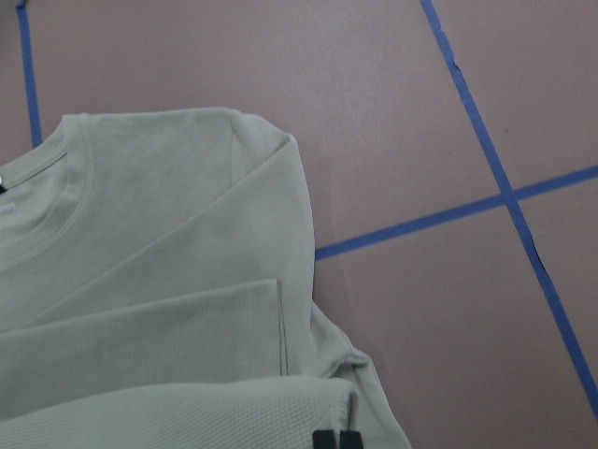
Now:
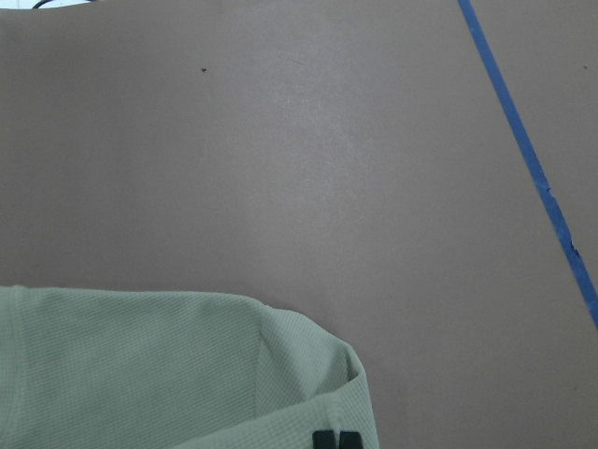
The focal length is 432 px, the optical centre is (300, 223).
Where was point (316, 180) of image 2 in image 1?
[271, 36]
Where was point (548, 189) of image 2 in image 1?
[439, 27]
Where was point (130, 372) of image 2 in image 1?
[154, 158]
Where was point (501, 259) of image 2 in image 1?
[401, 76]
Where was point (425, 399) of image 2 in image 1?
[342, 165]
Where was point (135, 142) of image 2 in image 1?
[150, 23]
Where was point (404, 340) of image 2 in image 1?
[329, 131]
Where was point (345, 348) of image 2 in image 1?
[288, 136]
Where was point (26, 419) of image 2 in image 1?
[95, 185]
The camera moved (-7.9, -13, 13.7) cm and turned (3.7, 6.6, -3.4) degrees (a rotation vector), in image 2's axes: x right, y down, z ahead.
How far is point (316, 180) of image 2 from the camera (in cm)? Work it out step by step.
Same point in image 1: (271, 36)
Lens distortion: small
With the camera's turn undone = (271, 36) rotated by (-3.7, -6.6, 3.4) degrees = (232, 63)
Disparity in y = 63 - 180 = -117 px
Pixels from centre = 63 - 223 = -160 px
Depth = (focal length × move down - pixels from centre × move ahead) / disparity = (432 × (-13) - (-160) × 13.7) / (-117) = (-5616 - (-2192)) / (-117) = -3424 / (-117) = 29.3 cm
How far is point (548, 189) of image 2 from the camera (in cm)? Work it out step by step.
Same point in image 1: (439, 27)
Lens distortion: small
With the camera's turn undone = (439, 27) rotated by (-3.7, -6.6, 3.4) degrees = (393, 72)
Disparity in x = 393 - 548 = -155 px
Pixels from centre = 393 - 300 = 93 px
Depth = (focal length × move right - pixels from centre × move ahead) / disparity = (432 × (-7.9) - 93 × 13.7) / (-155) = (-3412.8 - 1274.1) / (-155) = -4686.9 / (-155) = 30.2 cm
